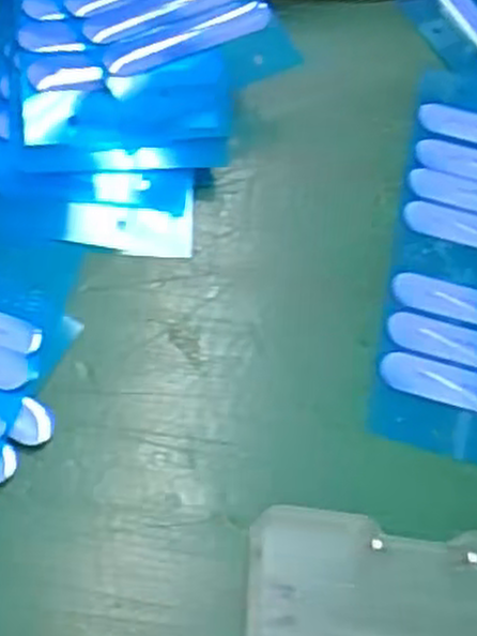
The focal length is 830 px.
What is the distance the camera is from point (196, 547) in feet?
0.620

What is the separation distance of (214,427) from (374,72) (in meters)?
0.121

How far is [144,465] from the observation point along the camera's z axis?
0.639 ft

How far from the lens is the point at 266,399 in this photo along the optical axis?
208mm

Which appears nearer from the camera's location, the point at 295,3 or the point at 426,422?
the point at 426,422

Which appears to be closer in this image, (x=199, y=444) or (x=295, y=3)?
(x=199, y=444)

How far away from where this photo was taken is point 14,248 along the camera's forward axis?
0.689 ft

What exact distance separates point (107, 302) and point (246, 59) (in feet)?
0.260

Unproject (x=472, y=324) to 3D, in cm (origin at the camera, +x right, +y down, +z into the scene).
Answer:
(5.9, 0.1, 22.7)

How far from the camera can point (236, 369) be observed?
0.210 m

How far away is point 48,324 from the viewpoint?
0.667ft

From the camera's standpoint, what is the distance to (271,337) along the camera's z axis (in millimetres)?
215

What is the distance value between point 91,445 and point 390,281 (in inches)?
3.61

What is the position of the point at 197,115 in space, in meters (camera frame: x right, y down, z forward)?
(-0.012, -0.055, 0.225)

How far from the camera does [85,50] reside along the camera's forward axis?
0.219 m

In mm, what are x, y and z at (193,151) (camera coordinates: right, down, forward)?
(-13, -46, 226)

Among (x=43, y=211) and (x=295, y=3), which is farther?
(x=295, y=3)

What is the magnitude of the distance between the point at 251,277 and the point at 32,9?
0.096 m

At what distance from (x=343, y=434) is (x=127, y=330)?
0.058m

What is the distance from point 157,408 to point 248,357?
27 millimetres

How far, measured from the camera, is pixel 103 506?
0.188 m
